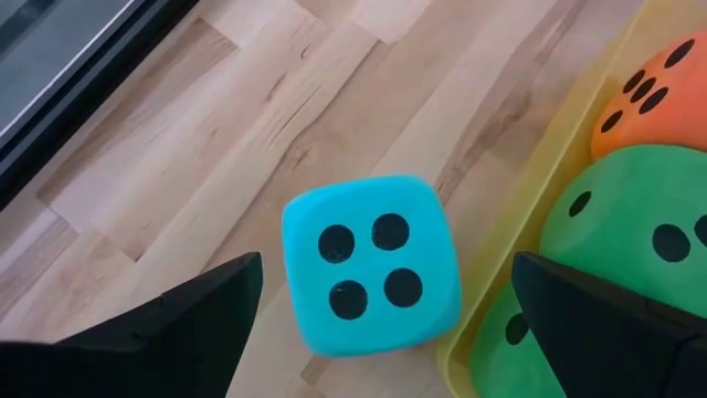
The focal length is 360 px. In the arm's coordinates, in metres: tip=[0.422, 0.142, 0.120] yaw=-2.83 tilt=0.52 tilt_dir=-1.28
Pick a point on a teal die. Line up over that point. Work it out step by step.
Teal die: pixel (371, 266)
Spot straight below the gripper: (378, 264)
Offset right in the picture ≈ -0.003 m
Offset up in the picture ≈ -0.001 m
Picture right, in the arm's axes = (cos(yaw), sin(yaw)) = (cos(-2.83), sin(-2.83)) = (-0.952, -0.307)
Picture up, in the arm's axes = (-sin(yaw), cos(yaw)) = (0.307, -0.952)
Move = offset right × picture right + offset up × picture up = -0.003 × (-0.952, -0.307) + (-0.001) × (0.307, -0.952) = (0.003, 0.002) m
Target = tip + move = (0.422, 0.142) + (0.003, 0.002) = (0.425, 0.144) m
Length of the move = √(0.003² + 0.002²) = 0.004 m
Lined up already (within 0.02 m)? 0.004 < 0.02, so yes
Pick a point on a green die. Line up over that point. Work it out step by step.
Green die: pixel (624, 231)
Spot straight below the gripper: (378, 264)
Offset right in the picture ≈ 0.116 m
Offset up in the picture ≈ 0.015 m
Picture right, in the arm's axes = (cos(yaw), sin(yaw)) = (cos(-2.83), sin(-2.83)) = (-0.952, -0.307)
Picture up, in the arm's axes = (-sin(yaw), cos(yaw)) = (0.307, -0.952)
Move = offset right × picture right + offset up × picture up = 0.116 × (-0.952, -0.307) + 0.015 × (0.307, -0.952) = (-0.106, -0.050) m
Target = tip + move = (0.422, 0.142) + (-0.106, -0.050) = (0.316, 0.092) m
Length of the move = √((-0.106)² + (-0.050)²) = 0.117 m
Lined up already (within 0.02 m)? 0.117 ≥ 0.02, so no
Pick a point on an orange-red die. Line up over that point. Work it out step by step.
Orange-red die: pixel (654, 114)
Spot straight below the gripper: (378, 264)
Offset right in the picture ≈ 0.155 m
Offset up in the picture ≈ 0.081 m
Picture right, in the arm's axes = (cos(yaw), sin(yaw)) = (cos(-2.83), sin(-2.83)) = (-0.952, -0.307)
Picture up, in the arm's axes = (-sin(yaw), cos(yaw)) = (0.307, -0.952)
Move = offset right × picture right + offset up × picture up = 0.155 × (-0.952, -0.307) + 0.081 × (0.307, -0.952) = (-0.123, -0.125) m
Target = tip + move = (0.422, 0.142) + (-0.123, -0.125) = (0.299, 0.017) m
Length of the move = √((-0.123)² + (-0.125)²) = 0.175 m
Lined up already (within 0.02 m)? 0.175 ≥ 0.02, so no
